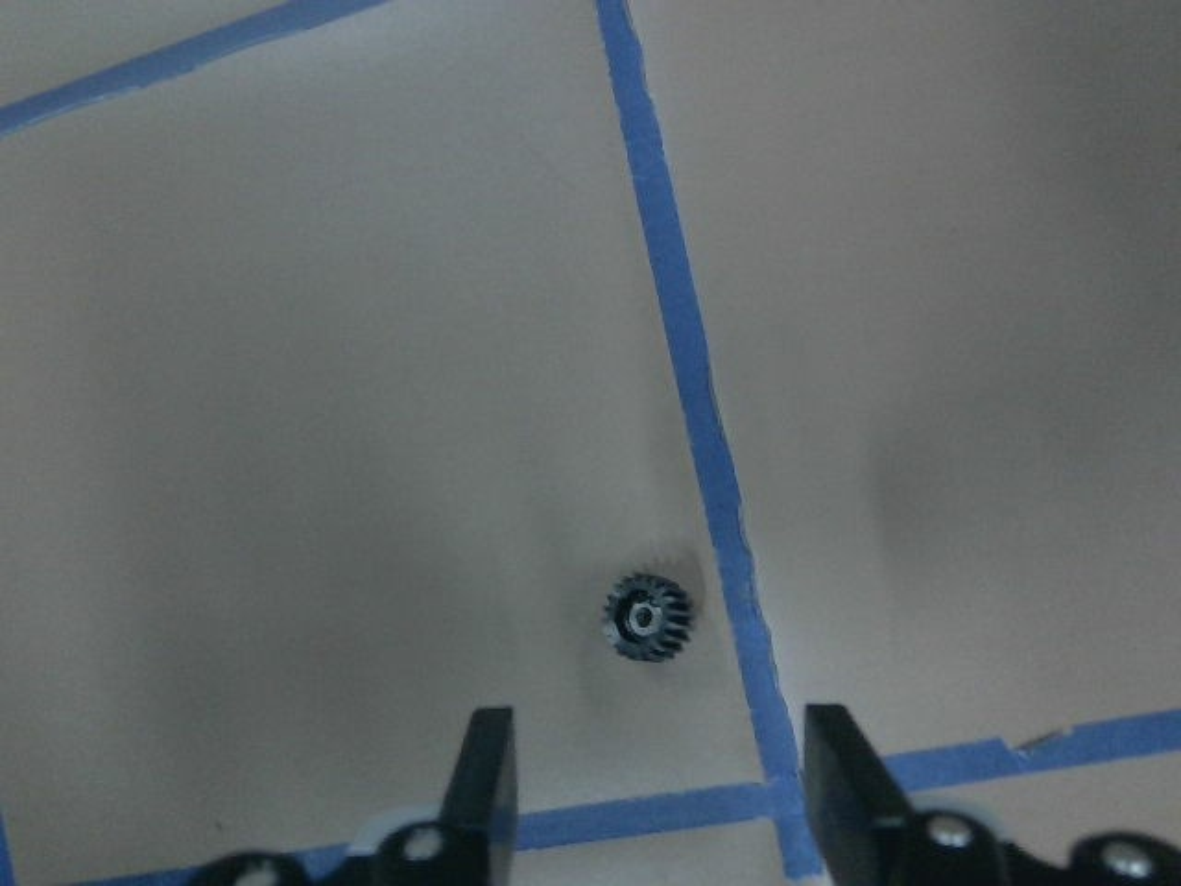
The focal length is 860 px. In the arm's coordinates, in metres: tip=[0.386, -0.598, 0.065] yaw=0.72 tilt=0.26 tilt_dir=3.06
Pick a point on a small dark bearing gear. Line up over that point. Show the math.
Small dark bearing gear: at (650, 610)
Going straight down, the gripper lands at: (688, 680)
Gap right in the picture: about -0.009 m
Gap up in the picture: about 0.019 m
Picture right, in the arm's axes = (cos(yaw), sin(yaw)) = (cos(0.72), sin(0.72)) = (0.752, 0.659)
Picture up, in the arm's axes = (-sin(yaw), cos(yaw)) = (-0.659, 0.752)
Move = gap right * picture right + gap up * picture up = -0.009 * (0.752, 0.659) + 0.019 * (-0.659, 0.752) = (-0.019, 0.008) m
Goal = tip + move = (0.386, -0.598) + (-0.019, 0.008) = (0.367, -0.590) m
Distance to move = sqrt((-0.019)^2 + 0.008^2) = 0.021 m
Lined up before the move (within 0.02 m)? 0.021 >= 0.02, so no
